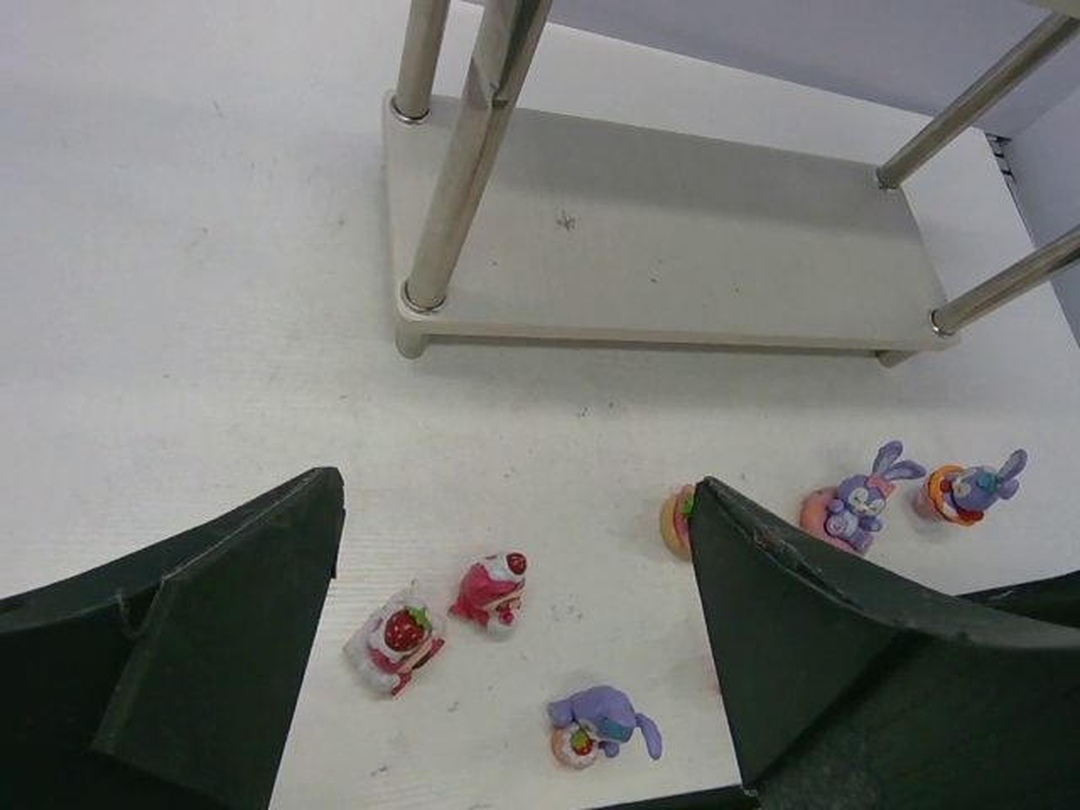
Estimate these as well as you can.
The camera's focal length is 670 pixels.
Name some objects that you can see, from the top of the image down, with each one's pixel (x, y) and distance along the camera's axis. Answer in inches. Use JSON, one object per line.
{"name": "white shelf rack", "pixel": [505, 221], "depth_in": 18.6}
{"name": "purple rabbit figurine", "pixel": [957, 495], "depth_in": 20.7}
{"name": "yellow and red figurine", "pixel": [675, 510], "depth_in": 18.7}
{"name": "purple rabbit figurine", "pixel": [846, 517], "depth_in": 20.3}
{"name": "red and white figurine", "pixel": [490, 593], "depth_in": 15.2}
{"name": "red and white figurine", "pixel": [397, 640], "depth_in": 13.5}
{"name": "purple rabbit figurine", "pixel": [588, 723], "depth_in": 15.2}

